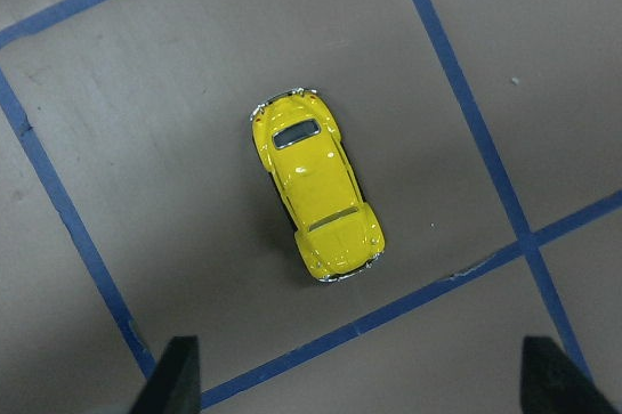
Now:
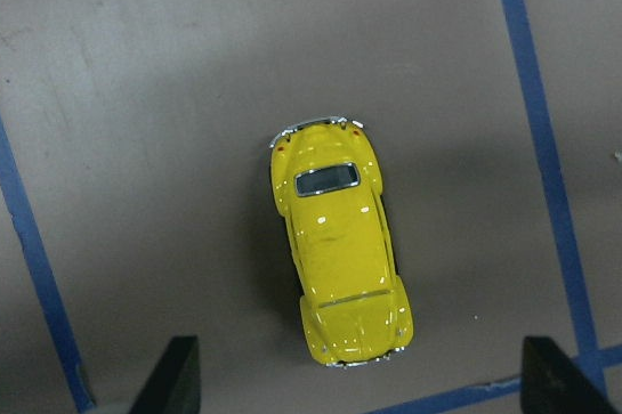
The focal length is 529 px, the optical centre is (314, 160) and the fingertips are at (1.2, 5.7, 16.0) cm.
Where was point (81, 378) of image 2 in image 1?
[133, 330]
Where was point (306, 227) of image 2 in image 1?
[287, 171]
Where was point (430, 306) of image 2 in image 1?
[396, 222]
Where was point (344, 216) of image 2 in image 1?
[313, 158]
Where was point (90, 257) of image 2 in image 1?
[126, 233]
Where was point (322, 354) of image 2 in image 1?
[319, 270]
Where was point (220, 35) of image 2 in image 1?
[196, 44]
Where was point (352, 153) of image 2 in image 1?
[312, 112]
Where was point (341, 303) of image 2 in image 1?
[324, 225]
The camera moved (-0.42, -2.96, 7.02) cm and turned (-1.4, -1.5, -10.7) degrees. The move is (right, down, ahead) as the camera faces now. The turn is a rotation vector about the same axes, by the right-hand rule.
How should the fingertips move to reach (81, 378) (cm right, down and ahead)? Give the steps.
Match in image 1: (133, 330)
Lens distortion: small
Without the rotation = (133, 330) rotated by (1.4, 1.5, 10.7) degrees = (123, 280)
Disparity in y = 280 − 378 = -98 px
Pixels from centre = 280 − 160 = 120 px
Depth = (focal length × move down − pixels from centre × move ahead) ÷ disparity = (529 × (-2.96) − 120 × 7.02) ÷ (-98) = (-1565.84 − 842.4) ÷ (-98) = -2408.24 ÷ (-98) = 24.6 cm
Right of the camera = (x − centre x) × depth ÷ focal length = (81 − 314) × 24.6 ÷ 529 = -10.8 cm
Down from the camera = (y − centre y) × depth ÷ focal length = (378 − 160) × 24.6 ÷ 529 = 10.1 cm
Offset = (right, down, depth) − fingertips = (-10.8, 10.1, 24.6) − (1.2, 5.7, 16.0) = (-12.0, 4.4, 8.6) cm
Would closing now pinch that exact spot? no
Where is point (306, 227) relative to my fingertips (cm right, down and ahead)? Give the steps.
Match in image 1: (287, 171)
Lens distortion: small
Without the rotation = (287, 171) rotated by (1.4, 1.5, 10.7) degrees = (300, 154)
Disparity in y = 154 − 227 = -73 px
Pixels from centre = 154 − 160 = -6 px
Depth = (focal length × move down − pixels from centre × move ahead) ÷ disparity = (529 × (-2.96) − (-6) × 7.02) ÷ (-73) = (-1565.84 − (-42.12)) ÷ (-73) = -1523.72 ÷ (-73) = 20.9 cm
Right of the camera = (x − centre x) × depth ÷ focal length = (306 − 314) × 20.9 ÷ 529 = -0.3 cm
Down from the camera = (y − centre y) × depth ÷ focal length = (227 − 160) × 20.9 ÷ 529 = 2.6 cm
Offset = (right, down, depth) − fingertips = (-0.3, 2.6, 20.9) − (1.2, 5.7, 16.0) = (-1.5, -3.1, 4.9) cm
Would closing now pinch that exact spot? no
